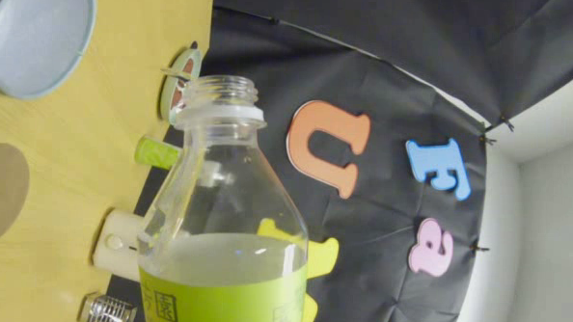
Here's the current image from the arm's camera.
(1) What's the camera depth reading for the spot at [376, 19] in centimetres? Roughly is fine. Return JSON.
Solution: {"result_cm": 103}
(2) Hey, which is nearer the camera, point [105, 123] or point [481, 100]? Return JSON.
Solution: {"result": "point [105, 123]"}
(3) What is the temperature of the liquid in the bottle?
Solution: The temperature of the liquid cannot be determined from the photo.
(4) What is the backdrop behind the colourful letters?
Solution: A black sheet or fabric
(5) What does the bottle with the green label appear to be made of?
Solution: Clear plastic
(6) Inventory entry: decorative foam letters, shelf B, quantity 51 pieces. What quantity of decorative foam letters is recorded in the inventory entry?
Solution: The inventory entry records a quantity of 51 pieces.
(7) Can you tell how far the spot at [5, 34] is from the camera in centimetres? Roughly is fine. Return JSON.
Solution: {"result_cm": 11}
